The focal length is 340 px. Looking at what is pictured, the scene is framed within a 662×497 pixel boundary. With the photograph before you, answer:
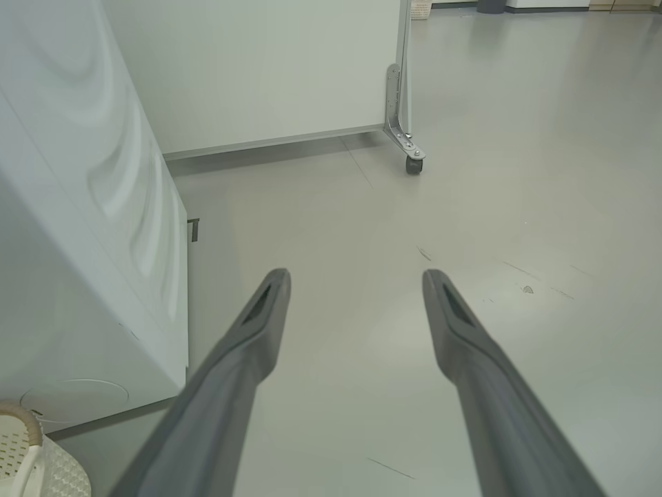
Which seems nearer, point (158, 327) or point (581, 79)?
point (158, 327)

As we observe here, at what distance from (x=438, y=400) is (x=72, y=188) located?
50.8cm

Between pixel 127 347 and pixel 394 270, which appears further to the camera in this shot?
pixel 394 270

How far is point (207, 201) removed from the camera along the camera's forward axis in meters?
0.906

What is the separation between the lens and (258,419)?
469mm

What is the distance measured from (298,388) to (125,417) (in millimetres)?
256

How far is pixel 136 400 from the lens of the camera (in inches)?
17.66

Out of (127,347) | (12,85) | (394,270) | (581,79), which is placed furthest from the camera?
(581,79)

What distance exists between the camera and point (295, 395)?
494 millimetres

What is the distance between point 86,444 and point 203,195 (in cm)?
63.2

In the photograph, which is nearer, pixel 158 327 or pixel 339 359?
pixel 158 327

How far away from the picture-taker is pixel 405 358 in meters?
0.526

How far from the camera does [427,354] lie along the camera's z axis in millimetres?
530

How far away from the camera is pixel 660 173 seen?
0.889 meters

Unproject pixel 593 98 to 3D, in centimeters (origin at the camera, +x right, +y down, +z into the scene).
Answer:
(104.9, -60.2, 132.2)

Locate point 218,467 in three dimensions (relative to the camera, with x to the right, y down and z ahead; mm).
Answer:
(-21, 40, 59)

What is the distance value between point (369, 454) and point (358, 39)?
89.6 cm

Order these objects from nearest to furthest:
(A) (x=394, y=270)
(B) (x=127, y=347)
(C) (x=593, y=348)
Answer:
(B) (x=127, y=347) → (C) (x=593, y=348) → (A) (x=394, y=270)

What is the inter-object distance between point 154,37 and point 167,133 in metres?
0.208

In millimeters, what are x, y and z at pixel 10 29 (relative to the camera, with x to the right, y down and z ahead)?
(-261, -179, 278)

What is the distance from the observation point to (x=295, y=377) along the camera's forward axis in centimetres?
51.6

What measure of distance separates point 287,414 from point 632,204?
3.071 feet
